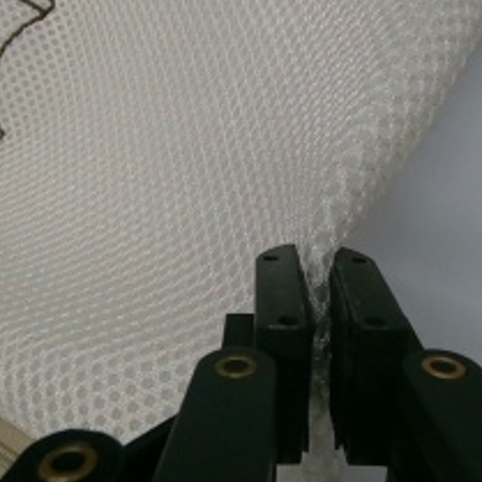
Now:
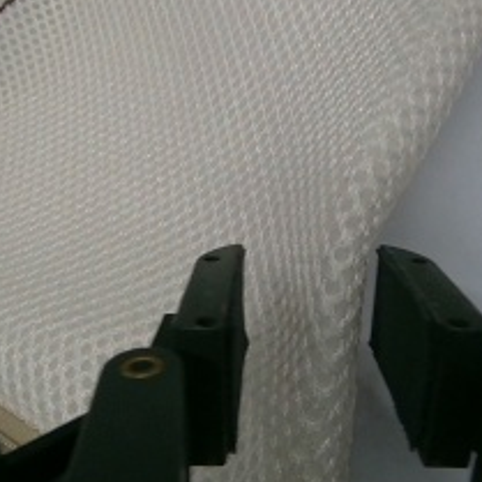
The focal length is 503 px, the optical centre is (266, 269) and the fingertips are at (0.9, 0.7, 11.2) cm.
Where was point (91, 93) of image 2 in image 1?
[97, 120]
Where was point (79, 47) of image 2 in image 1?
[85, 74]
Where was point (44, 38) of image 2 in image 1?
[52, 68]
